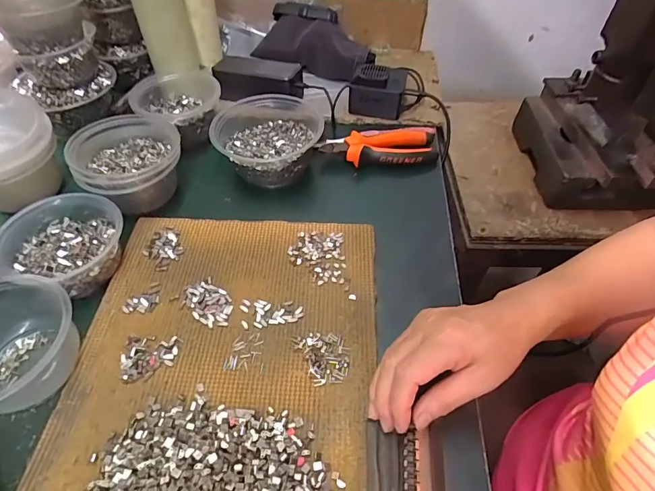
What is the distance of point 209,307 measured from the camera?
0.392m

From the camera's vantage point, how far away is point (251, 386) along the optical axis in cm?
34.5

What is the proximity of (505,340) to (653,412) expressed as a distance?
0.091 meters

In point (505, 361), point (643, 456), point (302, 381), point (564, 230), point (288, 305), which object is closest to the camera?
point (643, 456)

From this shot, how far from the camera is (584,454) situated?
29.8 cm

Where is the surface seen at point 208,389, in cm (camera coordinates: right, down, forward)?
(-10.0, 12.1, 34.4)

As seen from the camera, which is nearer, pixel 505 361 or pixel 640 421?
pixel 640 421

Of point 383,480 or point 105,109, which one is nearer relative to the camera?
point 383,480

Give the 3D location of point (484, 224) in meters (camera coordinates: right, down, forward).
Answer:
(0.190, -0.025, 0.493)

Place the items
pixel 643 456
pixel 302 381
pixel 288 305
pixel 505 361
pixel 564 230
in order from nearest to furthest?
pixel 643 456
pixel 505 361
pixel 302 381
pixel 288 305
pixel 564 230

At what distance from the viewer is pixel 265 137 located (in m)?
0.537

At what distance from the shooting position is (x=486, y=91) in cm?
77.1

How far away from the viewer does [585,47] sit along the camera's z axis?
0.710 m

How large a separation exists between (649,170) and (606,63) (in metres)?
0.126

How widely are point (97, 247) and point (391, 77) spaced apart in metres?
0.428

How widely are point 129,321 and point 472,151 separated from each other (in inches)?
18.87

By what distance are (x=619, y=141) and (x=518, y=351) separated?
0.304 m

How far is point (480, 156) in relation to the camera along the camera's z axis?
56.7 cm

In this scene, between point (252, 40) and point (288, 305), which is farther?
point (252, 40)

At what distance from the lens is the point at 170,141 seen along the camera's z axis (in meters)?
0.488

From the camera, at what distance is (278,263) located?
42.5 centimetres

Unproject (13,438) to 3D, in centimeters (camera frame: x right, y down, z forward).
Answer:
(-25.3, 15.5, 32.8)

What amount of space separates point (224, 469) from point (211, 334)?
0.391 feet
